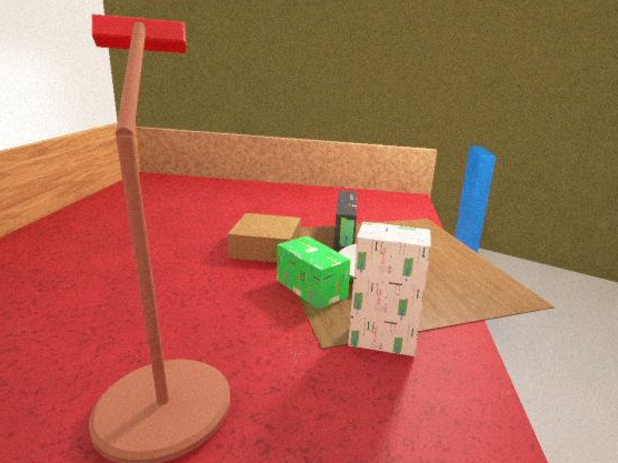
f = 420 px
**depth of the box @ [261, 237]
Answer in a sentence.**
It's roughly 32.5 in from the lens.

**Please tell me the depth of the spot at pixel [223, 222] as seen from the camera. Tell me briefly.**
Somewhere near 40.7 in.

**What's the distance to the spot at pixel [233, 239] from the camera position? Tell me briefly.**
32.9 in or so.

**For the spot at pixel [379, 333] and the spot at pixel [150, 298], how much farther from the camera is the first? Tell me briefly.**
Around 7.1 in, I think.

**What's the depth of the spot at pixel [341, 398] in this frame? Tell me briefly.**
Estimated at 20.4 in.

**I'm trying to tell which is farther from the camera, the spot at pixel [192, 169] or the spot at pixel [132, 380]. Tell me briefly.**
Probably the spot at pixel [192, 169].

